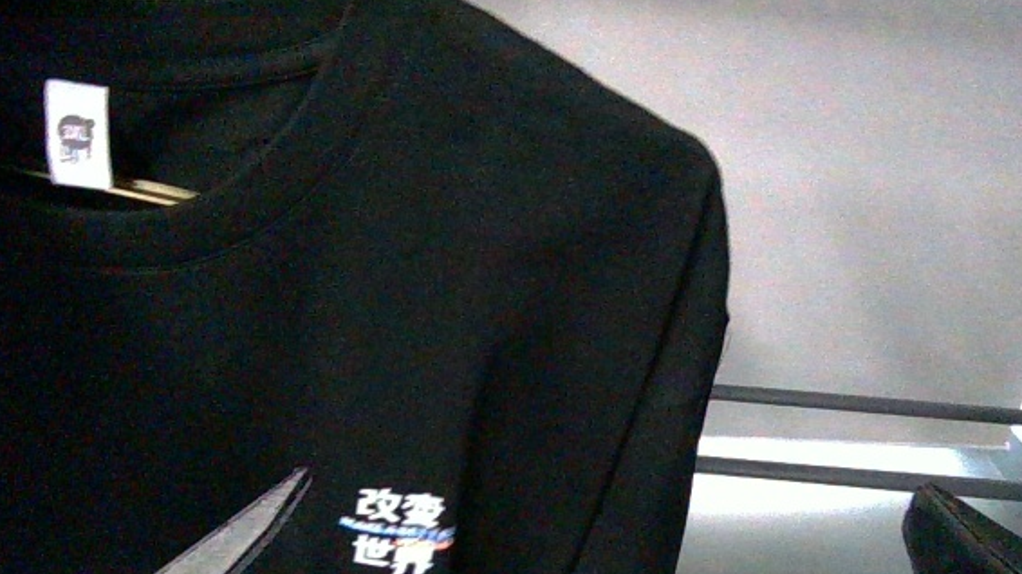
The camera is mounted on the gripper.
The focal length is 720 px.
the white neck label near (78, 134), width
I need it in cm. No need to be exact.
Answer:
2 centimetres
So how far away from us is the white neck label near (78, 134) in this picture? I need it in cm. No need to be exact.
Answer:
23 centimetres
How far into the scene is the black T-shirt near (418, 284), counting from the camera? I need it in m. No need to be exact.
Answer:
0.25 metres
